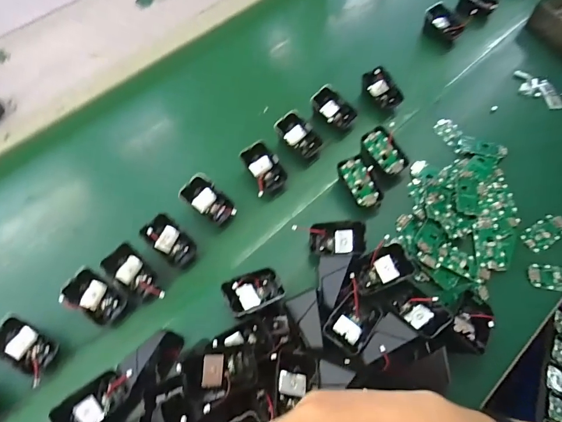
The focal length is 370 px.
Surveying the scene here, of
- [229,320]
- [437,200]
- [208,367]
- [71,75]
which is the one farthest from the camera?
[71,75]

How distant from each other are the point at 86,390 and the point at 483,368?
1.399ft

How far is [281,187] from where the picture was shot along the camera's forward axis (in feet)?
1.73

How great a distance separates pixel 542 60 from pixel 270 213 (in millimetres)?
564

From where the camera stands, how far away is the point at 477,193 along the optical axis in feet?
1.62

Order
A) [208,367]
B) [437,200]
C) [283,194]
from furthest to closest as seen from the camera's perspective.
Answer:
[283,194] → [437,200] → [208,367]

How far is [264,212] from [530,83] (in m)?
0.49

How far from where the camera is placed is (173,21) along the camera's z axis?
0.73 metres

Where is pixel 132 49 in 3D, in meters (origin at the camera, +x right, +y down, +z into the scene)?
(-0.280, -0.305, 0.691)

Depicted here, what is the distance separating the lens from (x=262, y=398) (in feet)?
1.24

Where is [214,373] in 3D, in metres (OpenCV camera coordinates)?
(-0.066, 0.160, 0.360)

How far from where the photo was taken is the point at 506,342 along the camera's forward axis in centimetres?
41.6

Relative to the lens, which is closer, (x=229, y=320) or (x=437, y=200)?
(x=229, y=320)

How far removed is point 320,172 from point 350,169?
0.192ft

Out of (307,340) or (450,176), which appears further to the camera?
(450,176)

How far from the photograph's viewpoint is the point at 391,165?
502 mm

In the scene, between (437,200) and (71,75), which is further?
(71,75)

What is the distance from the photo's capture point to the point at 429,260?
17.65 inches

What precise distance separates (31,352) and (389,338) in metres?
0.40

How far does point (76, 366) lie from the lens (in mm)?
430

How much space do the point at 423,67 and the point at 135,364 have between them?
2.202 ft

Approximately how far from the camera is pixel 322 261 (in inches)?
17.08

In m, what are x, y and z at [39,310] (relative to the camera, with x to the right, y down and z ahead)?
(-0.328, 0.135, 0.498)
